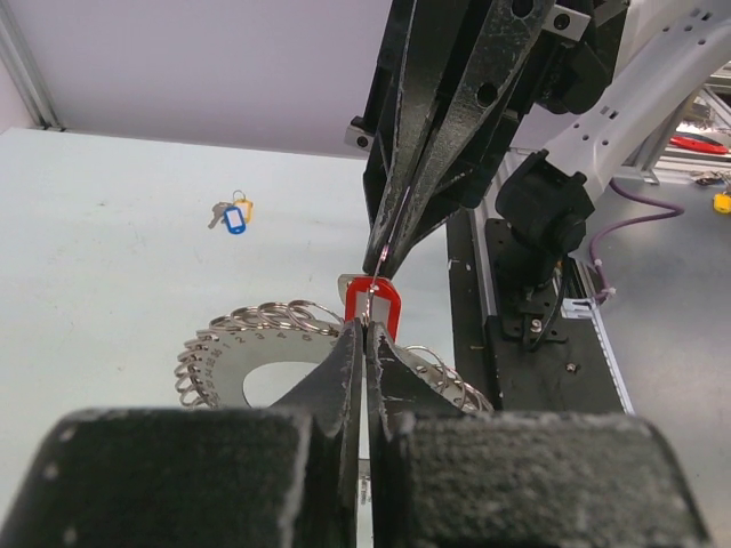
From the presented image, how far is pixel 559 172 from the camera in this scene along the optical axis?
426 millimetres

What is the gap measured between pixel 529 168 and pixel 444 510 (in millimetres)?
463

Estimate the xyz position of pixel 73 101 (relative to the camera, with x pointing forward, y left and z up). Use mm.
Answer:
(751, 503, 301)

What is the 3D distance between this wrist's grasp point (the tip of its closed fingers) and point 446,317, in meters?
0.361

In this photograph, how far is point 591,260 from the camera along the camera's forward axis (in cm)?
57.3

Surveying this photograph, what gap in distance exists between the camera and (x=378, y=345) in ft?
0.392

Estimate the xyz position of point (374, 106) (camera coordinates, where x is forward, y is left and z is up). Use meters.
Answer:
(0.230, -0.002, 0.088)

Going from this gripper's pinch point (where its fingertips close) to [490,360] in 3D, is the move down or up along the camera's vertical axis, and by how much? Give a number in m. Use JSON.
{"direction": "down", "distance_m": 0.068}

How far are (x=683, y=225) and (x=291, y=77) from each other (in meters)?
0.629

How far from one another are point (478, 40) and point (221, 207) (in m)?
0.495

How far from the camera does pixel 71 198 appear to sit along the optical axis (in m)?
0.595

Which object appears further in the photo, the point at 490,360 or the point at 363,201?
the point at 363,201

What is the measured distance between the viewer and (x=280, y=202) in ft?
2.031

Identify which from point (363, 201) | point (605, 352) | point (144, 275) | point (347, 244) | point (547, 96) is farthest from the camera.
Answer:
point (363, 201)

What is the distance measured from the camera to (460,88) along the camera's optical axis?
17.2 cm

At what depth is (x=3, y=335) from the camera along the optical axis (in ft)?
1.439

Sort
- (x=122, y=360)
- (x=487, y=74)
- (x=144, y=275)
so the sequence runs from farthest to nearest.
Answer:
1. (x=144, y=275)
2. (x=122, y=360)
3. (x=487, y=74)

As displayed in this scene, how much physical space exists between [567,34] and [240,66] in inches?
24.74

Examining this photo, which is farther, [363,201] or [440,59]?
[363,201]

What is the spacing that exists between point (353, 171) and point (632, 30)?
1.426 ft

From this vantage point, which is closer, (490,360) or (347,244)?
(490,360)

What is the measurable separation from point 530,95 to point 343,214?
0.421 meters

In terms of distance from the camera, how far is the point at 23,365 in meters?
0.416

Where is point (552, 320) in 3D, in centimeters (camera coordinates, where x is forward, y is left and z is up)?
(47.8, -19.6, -4.6)

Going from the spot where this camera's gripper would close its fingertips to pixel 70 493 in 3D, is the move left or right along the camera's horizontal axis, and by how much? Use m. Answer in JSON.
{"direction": "left", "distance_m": 0.019}

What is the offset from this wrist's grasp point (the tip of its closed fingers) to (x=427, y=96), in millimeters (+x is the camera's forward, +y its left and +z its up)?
(25, -25, 89)

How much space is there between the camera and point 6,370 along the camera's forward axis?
412 mm
